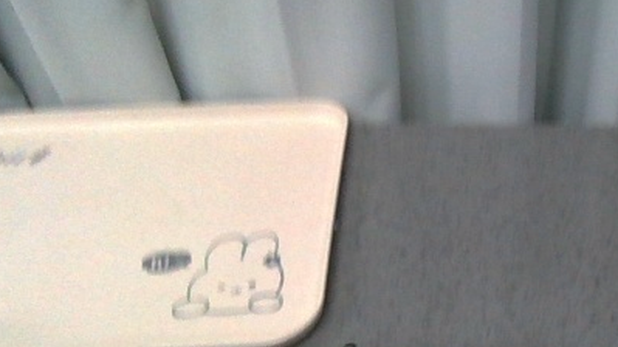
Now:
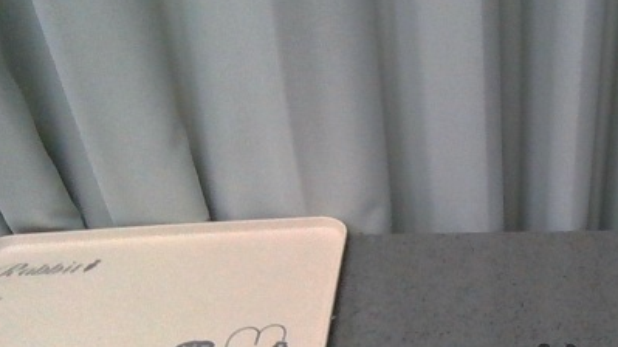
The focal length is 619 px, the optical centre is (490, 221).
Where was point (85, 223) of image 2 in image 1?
[28, 102]
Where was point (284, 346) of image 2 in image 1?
[277, 262]
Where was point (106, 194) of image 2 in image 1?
[50, 69]
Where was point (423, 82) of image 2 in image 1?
out of view
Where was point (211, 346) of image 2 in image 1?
[187, 260]
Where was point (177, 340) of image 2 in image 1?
[145, 252]
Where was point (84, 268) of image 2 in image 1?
[30, 160]
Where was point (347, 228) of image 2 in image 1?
[348, 115]
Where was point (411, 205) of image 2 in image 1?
[424, 90]
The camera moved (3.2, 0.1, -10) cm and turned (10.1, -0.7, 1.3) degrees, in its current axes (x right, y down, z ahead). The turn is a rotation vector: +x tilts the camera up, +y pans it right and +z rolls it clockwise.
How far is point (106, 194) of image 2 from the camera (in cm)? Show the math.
In image 1: (50, 69)
Lens distortion: too large to triangulate
Depth ≈ 62.4 cm
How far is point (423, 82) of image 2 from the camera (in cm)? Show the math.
In image 1: out of view, so can't triangulate
Depth ≈ 59.3 cm
